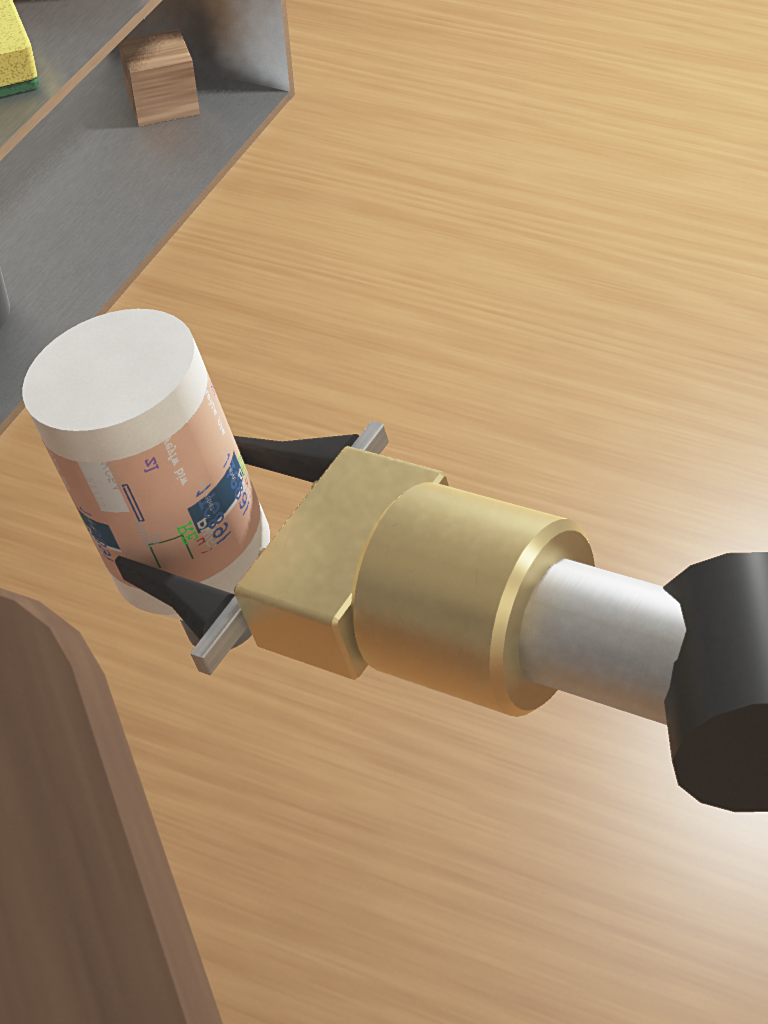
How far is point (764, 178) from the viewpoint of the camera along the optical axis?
48.74 inches

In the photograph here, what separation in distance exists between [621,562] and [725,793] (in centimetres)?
45.4

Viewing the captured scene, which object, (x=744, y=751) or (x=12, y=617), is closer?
(x=12, y=617)

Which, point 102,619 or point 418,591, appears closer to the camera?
point 418,591

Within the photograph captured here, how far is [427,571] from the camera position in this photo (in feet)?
1.90

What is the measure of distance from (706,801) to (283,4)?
0.87 meters

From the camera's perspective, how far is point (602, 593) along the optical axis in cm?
56.9

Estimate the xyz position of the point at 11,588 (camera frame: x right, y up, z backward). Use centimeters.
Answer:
(-20.5, -4.2, -100.6)

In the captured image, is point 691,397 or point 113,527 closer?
point 113,527

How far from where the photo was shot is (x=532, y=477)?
104.8 cm

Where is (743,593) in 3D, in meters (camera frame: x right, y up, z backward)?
(0.108, -0.024, -0.547)

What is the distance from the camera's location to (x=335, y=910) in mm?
853

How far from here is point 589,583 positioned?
573 mm

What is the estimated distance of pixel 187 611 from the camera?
24.63 inches

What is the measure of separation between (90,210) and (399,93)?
0.25 metres

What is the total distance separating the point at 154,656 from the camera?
967 mm

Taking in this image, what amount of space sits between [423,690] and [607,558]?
13.5 centimetres

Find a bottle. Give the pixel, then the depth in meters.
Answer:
(147, 452), 0.617 meters
